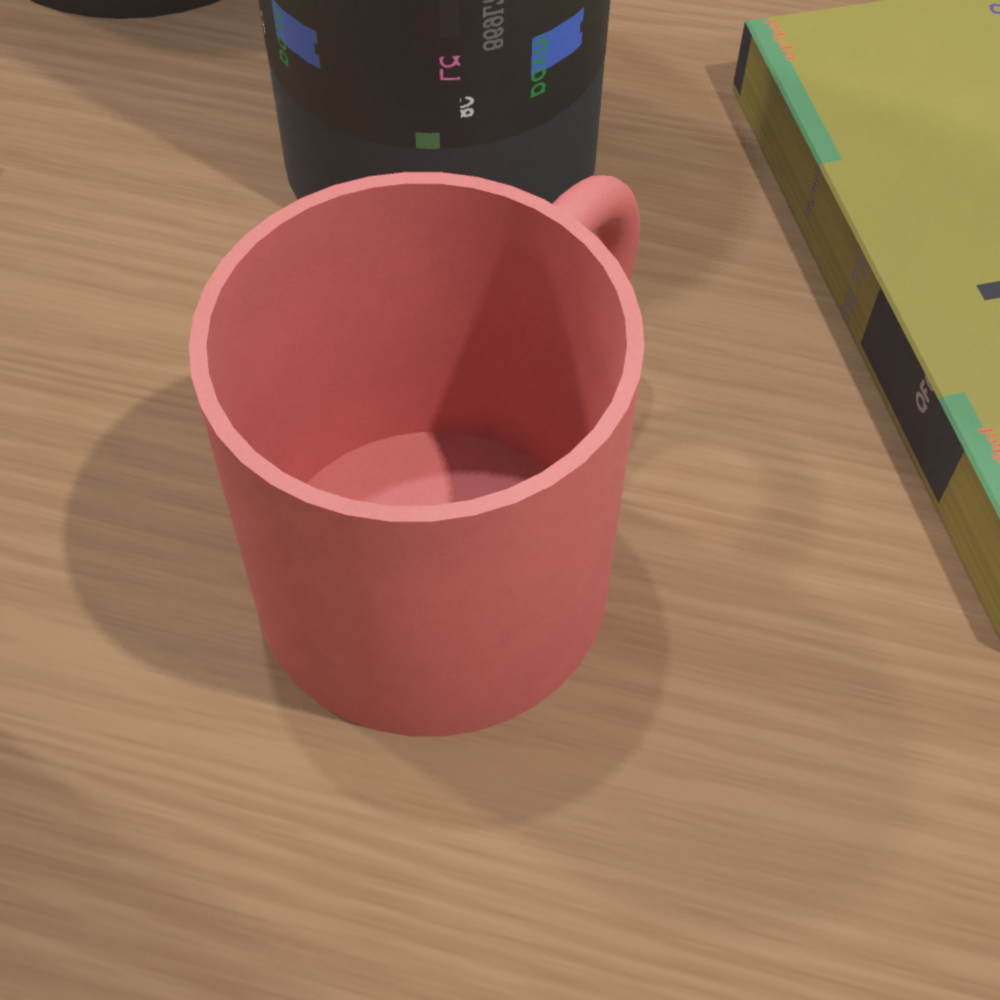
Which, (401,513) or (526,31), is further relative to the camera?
(526,31)

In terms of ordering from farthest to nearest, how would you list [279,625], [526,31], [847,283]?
[847,283] > [526,31] > [279,625]

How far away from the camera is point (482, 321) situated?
297 millimetres

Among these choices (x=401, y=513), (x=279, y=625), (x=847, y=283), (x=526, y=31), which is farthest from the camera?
(x=847, y=283)

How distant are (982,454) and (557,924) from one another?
0.449 ft

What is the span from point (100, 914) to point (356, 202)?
147 millimetres

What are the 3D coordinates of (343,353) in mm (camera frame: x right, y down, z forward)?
(-34, -32, 301)

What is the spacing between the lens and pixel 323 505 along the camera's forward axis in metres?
0.225

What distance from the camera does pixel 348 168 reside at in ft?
1.142

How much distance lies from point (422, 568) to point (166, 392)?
0.134m

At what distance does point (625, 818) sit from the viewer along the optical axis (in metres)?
0.285

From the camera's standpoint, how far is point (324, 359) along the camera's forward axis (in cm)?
29.8

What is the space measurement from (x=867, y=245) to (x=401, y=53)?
4.78 inches

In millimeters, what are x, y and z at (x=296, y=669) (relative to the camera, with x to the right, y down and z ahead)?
(-43, 36, 292)

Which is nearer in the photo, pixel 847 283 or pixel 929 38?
pixel 847 283

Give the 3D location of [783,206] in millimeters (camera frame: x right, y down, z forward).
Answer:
(78, -81, 382)

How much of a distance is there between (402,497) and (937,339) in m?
0.130

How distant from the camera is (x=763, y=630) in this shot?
0.309 metres

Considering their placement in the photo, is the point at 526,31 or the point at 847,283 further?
the point at 847,283

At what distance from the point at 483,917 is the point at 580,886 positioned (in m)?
0.020

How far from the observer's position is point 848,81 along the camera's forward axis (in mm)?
373

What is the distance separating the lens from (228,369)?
0.263 m

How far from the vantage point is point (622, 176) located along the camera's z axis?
0.388 meters
